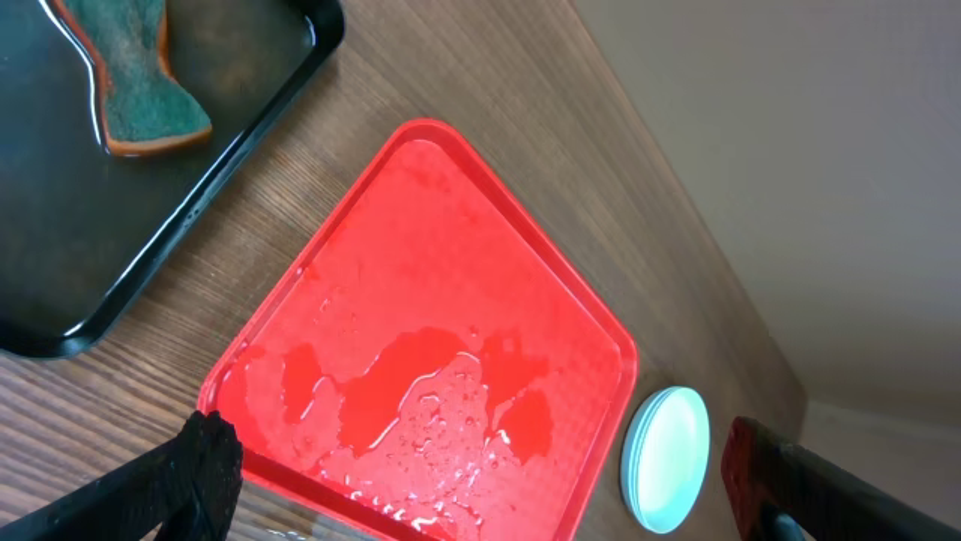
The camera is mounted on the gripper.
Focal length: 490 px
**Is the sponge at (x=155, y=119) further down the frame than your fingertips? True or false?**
false

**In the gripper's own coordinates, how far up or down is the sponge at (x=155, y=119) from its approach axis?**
up by 3.1 centimeters

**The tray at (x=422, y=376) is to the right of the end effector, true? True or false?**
false

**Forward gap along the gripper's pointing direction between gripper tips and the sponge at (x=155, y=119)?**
19.9 centimeters

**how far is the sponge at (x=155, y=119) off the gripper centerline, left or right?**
left by 17.6 centimeters

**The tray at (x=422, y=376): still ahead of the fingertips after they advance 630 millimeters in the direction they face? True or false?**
false

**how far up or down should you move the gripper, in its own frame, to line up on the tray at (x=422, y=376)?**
down by 18.5 centimeters

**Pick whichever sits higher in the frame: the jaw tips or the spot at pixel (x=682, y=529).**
the jaw tips

